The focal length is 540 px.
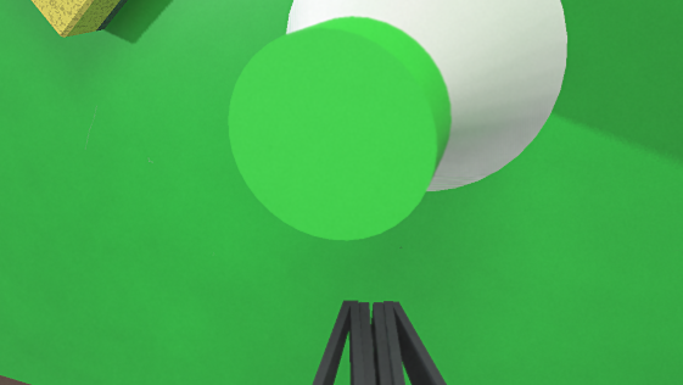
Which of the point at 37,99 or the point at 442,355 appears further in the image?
the point at 37,99

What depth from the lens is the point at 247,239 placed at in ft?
1.104

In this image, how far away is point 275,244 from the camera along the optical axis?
0.331m

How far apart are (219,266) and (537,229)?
19.7cm

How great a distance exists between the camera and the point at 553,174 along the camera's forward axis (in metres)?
0.262

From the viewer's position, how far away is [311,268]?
1.082 feet

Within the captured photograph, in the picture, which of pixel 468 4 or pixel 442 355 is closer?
pixel 468 4

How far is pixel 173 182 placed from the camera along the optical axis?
33.8cm

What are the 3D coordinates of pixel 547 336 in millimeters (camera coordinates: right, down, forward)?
(112, 78, 297)

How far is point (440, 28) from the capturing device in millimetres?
89

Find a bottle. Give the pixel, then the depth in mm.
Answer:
(384,101), 69 mm

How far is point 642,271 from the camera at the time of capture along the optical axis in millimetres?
267

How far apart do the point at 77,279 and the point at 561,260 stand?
1.107 feet

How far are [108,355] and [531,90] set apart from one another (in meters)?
0.419

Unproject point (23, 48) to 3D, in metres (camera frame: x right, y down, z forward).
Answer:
(-0.198, -0.090, 0.334)

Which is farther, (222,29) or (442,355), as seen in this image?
(442,355)

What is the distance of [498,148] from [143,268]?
32.1cm

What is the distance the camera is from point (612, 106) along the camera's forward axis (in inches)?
9.54
